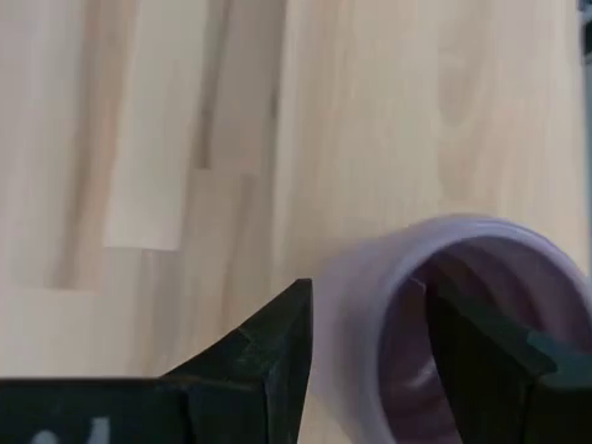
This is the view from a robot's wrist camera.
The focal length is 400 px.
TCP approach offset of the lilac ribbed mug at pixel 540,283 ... 1.4 cm
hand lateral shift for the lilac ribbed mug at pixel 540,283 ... Right 5.4 cm
